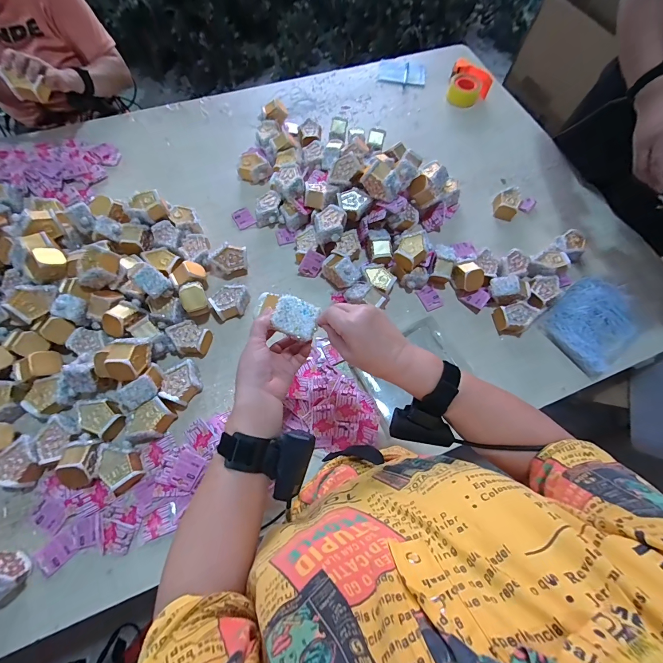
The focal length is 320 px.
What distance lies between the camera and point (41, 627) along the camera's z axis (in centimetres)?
51.1

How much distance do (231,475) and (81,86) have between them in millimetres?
1095

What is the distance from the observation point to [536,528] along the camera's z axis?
0.219 meters

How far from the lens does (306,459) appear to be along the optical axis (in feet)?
1.146

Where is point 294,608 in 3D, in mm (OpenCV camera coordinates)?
(-24, 179, 208)

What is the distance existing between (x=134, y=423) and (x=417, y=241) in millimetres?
671

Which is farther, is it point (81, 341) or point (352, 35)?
point (352, 35)

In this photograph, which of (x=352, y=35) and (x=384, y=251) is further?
(x=352, y=35)

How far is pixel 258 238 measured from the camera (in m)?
0.816

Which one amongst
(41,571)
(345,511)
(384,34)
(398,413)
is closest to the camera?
(345,511)

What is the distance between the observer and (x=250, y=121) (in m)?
0.940

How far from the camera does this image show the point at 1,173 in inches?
31.96

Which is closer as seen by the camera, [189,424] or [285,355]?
[285,355]

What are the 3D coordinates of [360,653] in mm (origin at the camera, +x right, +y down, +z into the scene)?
(15, 173, 173)

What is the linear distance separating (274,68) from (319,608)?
2655 millimetres

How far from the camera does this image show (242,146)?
3.002 feet

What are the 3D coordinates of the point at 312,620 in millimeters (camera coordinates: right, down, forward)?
(-12, 177, 197)

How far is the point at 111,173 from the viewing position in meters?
0.864

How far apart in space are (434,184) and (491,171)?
25.5cm

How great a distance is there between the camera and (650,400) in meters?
0.897

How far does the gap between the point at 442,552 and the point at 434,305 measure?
0.597 m

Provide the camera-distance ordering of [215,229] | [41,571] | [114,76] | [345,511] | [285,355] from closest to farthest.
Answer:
1. [345,511]
2. [285,355]
3. [41,571]
4. [215,229]
5. [114,76]
